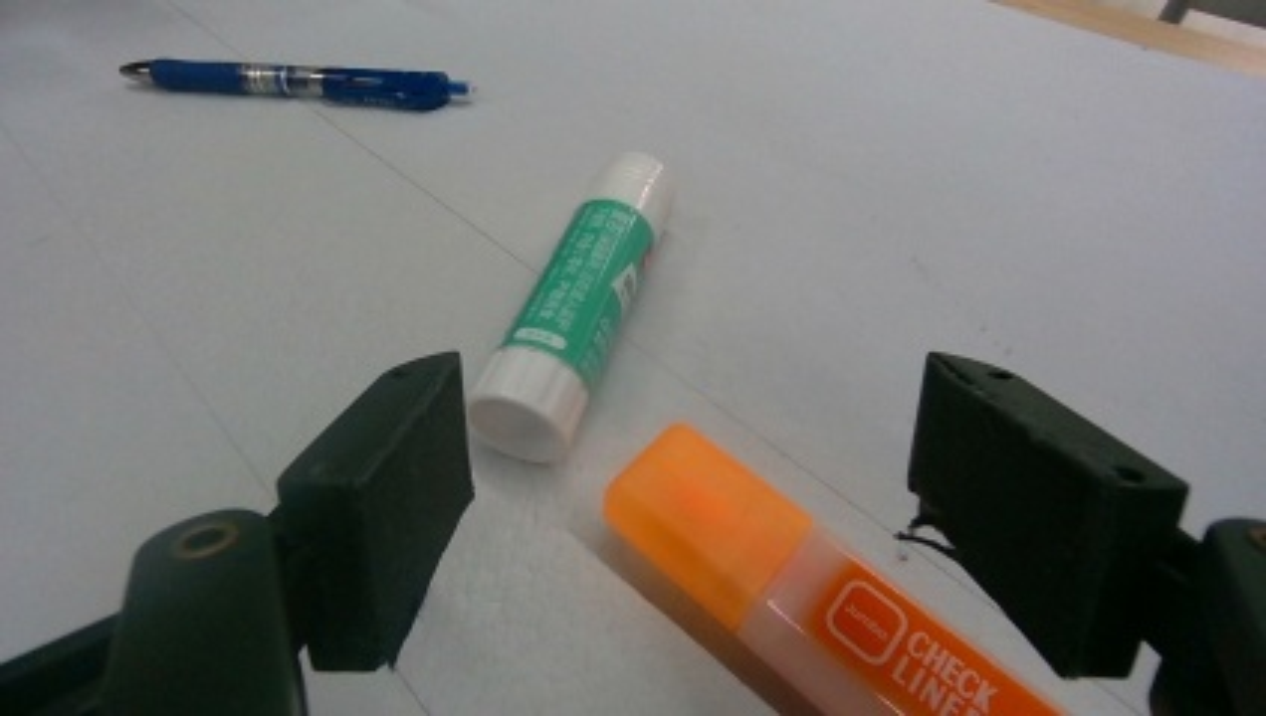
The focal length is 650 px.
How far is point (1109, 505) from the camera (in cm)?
6.5
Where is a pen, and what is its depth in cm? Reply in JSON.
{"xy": [291, 79], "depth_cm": 26.1}
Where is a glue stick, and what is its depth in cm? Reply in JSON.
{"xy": [583, 299], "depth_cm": 15.7}
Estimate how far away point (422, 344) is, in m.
0.18
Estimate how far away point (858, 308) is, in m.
0.19
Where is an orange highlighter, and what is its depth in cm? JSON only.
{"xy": [762, 568], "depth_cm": 12.1}
